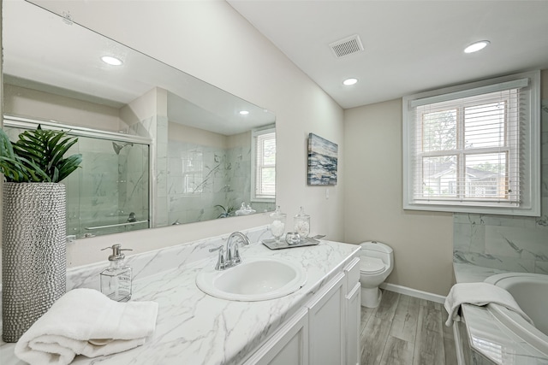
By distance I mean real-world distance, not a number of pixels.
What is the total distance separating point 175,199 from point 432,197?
8.83 feet

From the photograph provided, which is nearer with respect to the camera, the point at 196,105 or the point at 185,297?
the point at 185,297

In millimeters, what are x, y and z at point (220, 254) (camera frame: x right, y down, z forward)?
(-257, 346, 1081)

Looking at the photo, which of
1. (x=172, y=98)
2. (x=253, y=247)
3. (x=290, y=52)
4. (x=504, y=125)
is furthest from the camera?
(x=504, y=125)

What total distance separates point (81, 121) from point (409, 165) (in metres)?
2.92

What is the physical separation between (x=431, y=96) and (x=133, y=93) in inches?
114

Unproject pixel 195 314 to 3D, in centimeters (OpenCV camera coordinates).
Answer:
(-24, 41, 70)

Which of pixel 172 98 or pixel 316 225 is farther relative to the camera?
pixel 316 225

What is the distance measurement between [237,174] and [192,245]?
0.51 metres

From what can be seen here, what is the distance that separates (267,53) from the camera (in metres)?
1.68

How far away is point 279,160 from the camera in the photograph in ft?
5.78

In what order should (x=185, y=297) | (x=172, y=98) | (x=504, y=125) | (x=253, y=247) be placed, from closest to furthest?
(x=185, y=297)
(x=172, y=98)
(x=253, y=247)
(x=504, y=125)

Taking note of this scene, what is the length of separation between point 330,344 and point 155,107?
55.1 inches

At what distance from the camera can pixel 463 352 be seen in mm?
1501

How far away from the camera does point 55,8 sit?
29.3 inches

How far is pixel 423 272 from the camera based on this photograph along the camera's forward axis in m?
2.58

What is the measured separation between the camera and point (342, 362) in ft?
4.06

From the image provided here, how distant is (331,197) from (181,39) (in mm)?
2153

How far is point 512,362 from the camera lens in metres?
1.01

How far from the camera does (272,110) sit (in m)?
1.70

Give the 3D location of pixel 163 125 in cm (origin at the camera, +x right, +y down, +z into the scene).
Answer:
(-51, -27, 105)

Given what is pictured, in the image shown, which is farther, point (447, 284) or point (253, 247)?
point (447, 284)

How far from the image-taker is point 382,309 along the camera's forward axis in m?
2.35
